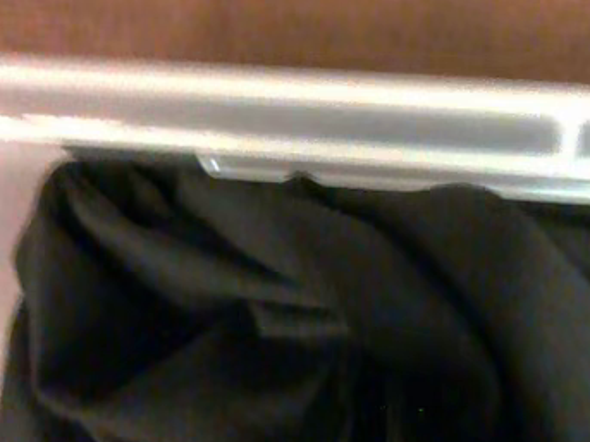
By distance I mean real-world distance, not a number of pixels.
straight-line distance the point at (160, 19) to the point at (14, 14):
5.5 centimeters
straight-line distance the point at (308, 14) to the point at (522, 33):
7.5 centimeters
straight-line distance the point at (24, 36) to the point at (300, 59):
10.2 centimeters
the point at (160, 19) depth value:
20.6 centimeters
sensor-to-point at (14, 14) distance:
21.7 centimeters
